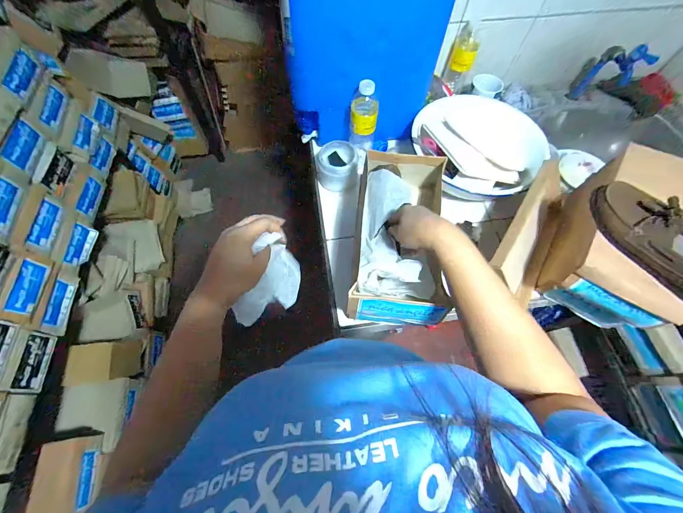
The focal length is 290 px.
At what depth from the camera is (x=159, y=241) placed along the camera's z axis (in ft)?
3.991

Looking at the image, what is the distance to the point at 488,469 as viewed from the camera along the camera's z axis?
16.6cm

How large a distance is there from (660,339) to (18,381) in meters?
1.500

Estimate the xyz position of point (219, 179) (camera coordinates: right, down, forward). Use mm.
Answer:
(-804, -511, 1933)

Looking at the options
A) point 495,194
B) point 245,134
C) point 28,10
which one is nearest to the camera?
point 495,194

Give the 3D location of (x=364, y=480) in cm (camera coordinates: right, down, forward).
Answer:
(1.3, 13.0, 17.0)

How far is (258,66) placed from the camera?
165.3cm

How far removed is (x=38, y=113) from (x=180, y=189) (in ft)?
3.237

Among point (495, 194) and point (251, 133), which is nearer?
point (495, 194)

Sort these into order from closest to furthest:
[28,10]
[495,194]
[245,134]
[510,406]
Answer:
[510,406] < [495,194] < [28,10] < [245,134]

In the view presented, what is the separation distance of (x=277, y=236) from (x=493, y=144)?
63.3 centimetres

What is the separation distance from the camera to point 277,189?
2.114 m

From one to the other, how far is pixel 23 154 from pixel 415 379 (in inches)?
41.41

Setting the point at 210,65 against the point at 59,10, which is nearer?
the point at 59,10

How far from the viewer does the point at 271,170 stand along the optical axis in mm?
2048

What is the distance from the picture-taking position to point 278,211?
217.6 centimetres

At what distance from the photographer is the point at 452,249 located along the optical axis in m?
0.352

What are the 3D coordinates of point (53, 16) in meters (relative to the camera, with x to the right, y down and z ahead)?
(-1.021, -0.848, 1.035)

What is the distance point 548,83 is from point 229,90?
60.29 inches

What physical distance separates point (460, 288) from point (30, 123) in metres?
1.094

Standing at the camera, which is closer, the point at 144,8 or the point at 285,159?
the point at 144,8

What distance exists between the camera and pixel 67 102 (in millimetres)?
875

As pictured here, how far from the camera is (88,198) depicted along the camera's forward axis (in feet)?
3.018
